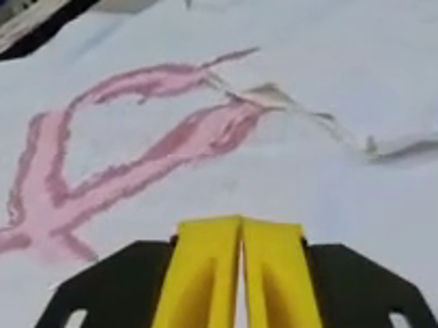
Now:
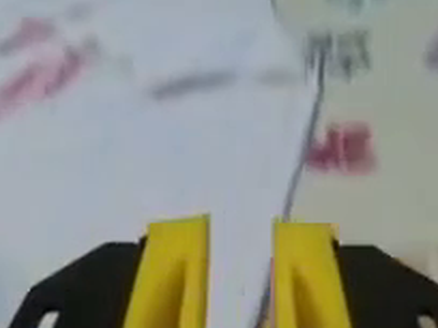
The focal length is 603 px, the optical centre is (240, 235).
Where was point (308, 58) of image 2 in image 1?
out of view
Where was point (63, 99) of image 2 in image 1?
[242, 168]
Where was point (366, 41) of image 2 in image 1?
out of view
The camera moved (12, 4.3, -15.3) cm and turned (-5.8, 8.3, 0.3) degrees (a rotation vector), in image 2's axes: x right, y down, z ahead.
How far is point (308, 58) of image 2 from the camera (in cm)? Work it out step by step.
Same point in image 1: out of view, so can't triangulate
Estimated depth ~ 57.8 cm
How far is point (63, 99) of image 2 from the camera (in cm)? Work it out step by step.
Same point in image 1: (242, 168)
Lens distortion: too large to triangulate
Estimated depth ~ 61.5 cm
